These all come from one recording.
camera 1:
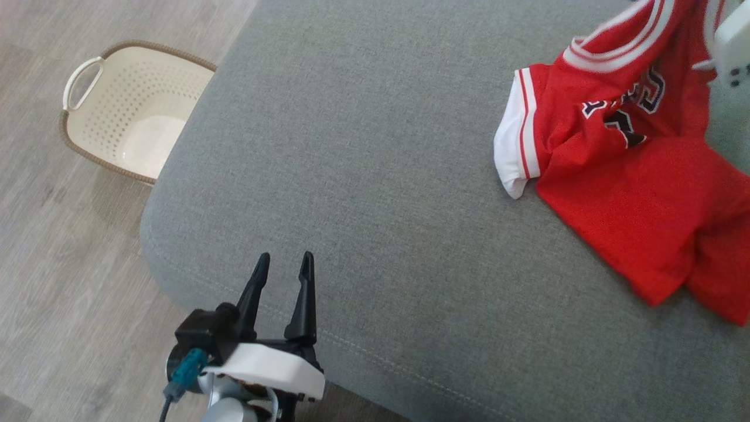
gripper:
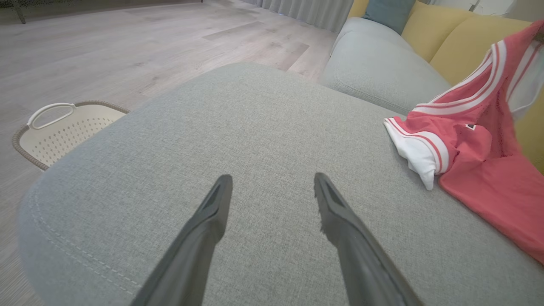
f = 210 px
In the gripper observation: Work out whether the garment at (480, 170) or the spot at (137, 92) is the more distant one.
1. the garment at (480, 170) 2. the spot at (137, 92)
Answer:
2.
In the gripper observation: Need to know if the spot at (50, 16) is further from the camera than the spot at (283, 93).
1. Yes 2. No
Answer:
1.
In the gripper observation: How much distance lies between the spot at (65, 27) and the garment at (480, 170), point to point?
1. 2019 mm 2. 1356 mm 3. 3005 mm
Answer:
1.
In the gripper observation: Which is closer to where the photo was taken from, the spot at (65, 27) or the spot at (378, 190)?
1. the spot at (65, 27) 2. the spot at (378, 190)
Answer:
2.
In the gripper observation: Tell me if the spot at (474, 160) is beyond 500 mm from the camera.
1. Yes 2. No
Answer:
2.
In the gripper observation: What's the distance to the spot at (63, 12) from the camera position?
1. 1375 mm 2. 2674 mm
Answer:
1.
